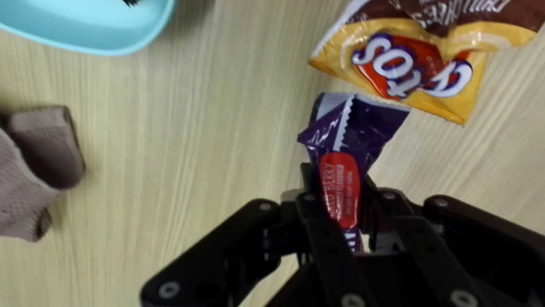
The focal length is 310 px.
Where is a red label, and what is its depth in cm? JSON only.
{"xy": [339, 183], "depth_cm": 13.9}
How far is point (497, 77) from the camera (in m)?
0.22
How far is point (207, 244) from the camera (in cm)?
10.0
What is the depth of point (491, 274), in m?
0.10
